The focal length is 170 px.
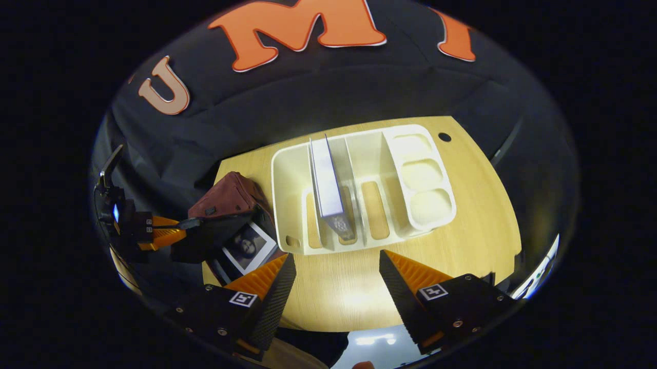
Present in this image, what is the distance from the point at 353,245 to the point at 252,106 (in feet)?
1.700

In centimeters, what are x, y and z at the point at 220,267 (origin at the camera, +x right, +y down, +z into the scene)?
(-32.6, 26.8, 36.0)

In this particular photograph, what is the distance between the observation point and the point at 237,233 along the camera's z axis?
0.408m

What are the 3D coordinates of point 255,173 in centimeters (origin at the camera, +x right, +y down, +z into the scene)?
(-28.0, -6.3, 57.5)

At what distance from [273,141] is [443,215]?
0.599 m

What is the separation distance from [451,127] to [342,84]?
475mm

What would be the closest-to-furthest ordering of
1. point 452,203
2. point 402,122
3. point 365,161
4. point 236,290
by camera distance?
point 236,290
point 452,203
point 365,161
point 402,122

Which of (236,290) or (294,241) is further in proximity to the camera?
(294,241)

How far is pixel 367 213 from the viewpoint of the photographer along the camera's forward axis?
41.2 cm

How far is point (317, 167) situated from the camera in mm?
222

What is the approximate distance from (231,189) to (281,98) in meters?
0.328

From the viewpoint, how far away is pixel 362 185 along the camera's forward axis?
0.448 m

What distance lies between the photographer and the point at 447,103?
1.310ft

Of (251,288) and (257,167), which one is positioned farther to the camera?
(257,167)

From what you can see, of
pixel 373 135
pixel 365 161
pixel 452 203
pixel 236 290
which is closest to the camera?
pixel 236 290

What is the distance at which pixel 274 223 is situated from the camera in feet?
1.250

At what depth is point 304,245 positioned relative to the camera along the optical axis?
40.8 centimetres

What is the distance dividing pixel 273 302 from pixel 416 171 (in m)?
0.303

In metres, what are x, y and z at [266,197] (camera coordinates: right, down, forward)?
(-0.205, 0.031, 0.508)

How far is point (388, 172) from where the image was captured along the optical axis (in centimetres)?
37.2

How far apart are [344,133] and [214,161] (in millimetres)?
613

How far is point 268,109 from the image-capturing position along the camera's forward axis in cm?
41.2
